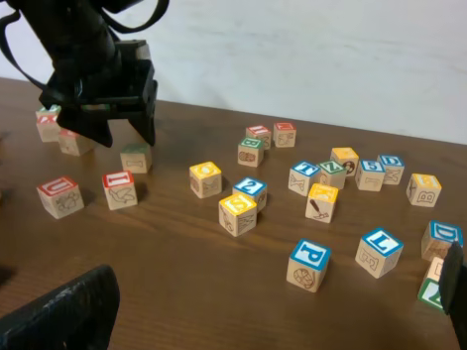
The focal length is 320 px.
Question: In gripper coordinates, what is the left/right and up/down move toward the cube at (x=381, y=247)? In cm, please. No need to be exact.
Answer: Right: 10 cm, then down: 11 cm

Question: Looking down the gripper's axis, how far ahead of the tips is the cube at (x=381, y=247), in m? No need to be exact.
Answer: 0.18 m

